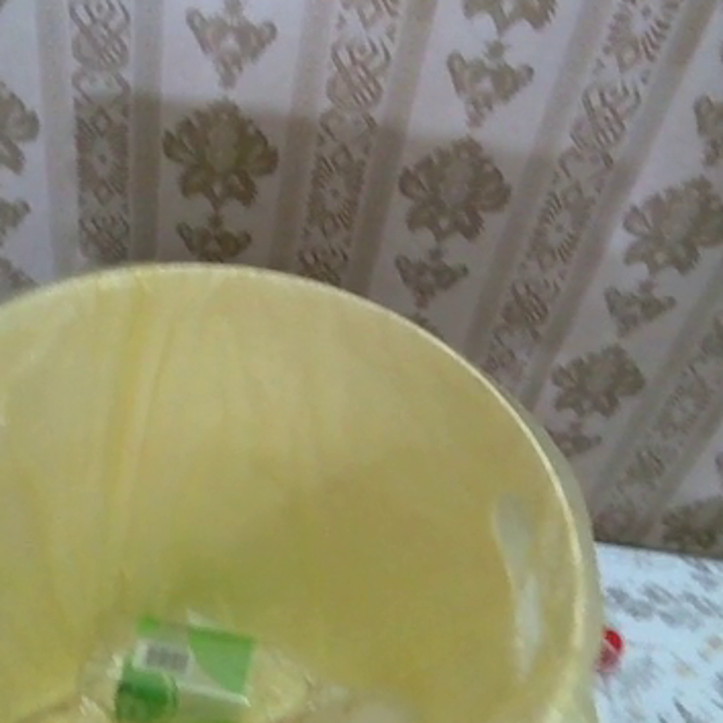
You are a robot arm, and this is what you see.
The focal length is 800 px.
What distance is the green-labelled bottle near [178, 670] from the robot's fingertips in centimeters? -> 41.7 cm
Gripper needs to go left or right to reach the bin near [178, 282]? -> left
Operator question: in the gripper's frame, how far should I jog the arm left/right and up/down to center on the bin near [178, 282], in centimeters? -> left 7.2 cm / down 7.9 cm
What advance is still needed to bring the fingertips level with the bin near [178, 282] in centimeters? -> 27.4 cm
